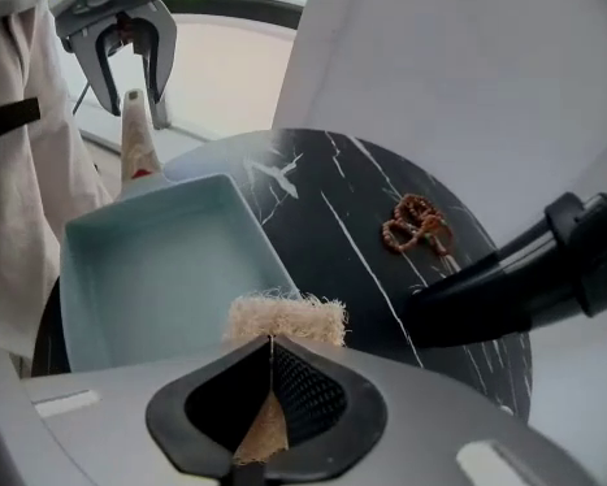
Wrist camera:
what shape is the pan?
The pan is square-ish with rounded corners.
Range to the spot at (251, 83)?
About 836 mm
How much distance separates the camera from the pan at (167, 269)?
About 142 mm
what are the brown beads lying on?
The brown beads are on the black table with white veins.
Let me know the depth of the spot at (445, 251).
About 276 mm
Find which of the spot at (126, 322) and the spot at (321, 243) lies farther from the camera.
The spot at (321, 243)
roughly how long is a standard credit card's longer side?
about 8.6 cm
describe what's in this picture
A gripper holds a scrubber with pale, stringy bristles by a pale blue pan on a dark marbled round table, with a string of brown beads and a black tube-like object to the right and another gripper at the top left.
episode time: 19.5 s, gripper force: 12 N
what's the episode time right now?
19.5 s
